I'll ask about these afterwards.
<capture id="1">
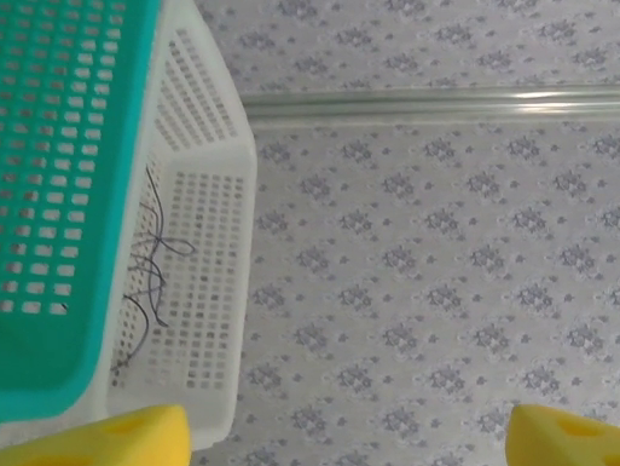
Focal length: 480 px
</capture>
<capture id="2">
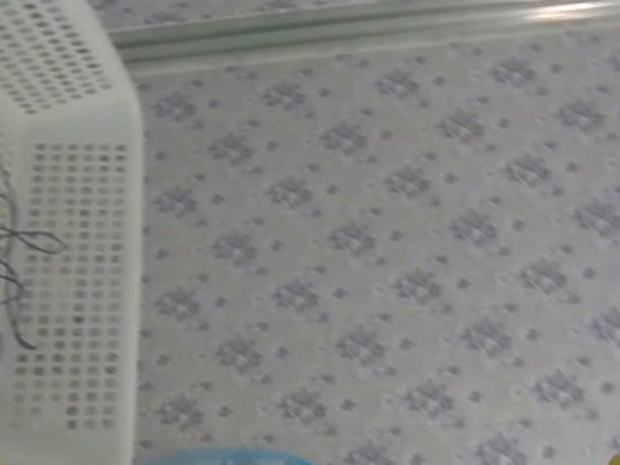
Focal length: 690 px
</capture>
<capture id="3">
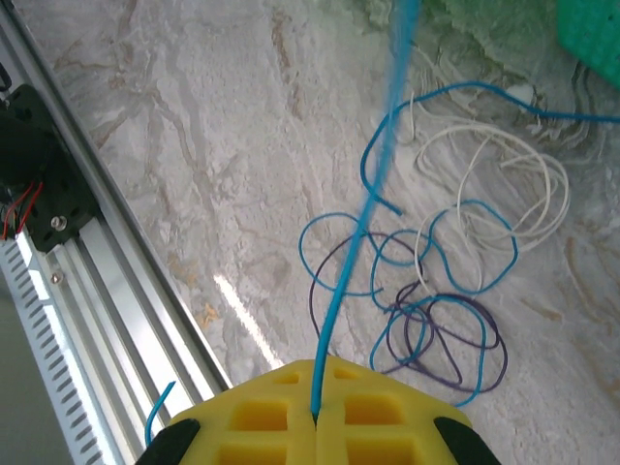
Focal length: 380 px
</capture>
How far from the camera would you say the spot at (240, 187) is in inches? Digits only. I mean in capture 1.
22.9
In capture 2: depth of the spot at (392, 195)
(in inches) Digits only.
29.7
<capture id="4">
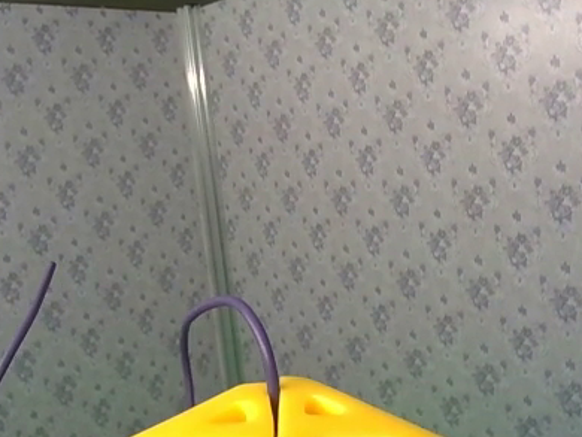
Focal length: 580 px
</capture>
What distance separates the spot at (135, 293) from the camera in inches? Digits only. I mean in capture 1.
19.7
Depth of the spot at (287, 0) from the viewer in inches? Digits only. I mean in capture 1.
22.5
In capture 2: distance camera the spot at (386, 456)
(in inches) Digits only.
27.2
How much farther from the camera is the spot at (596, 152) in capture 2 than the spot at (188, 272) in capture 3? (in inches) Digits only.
17.3
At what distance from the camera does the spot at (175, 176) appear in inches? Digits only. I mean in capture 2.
30.8
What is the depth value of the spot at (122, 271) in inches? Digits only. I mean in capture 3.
12.8
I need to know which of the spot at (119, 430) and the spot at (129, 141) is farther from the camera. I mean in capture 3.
spot at (129, 141)
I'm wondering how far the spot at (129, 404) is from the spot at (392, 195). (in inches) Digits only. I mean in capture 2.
14.3
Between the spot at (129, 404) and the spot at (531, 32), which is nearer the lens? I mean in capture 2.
spot at (129, 404)
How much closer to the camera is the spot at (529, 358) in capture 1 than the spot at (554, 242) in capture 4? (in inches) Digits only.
4.8
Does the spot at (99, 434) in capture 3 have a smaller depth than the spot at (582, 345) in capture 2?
yep
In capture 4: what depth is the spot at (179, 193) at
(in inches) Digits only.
44.7
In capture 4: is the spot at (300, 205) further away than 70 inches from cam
nope
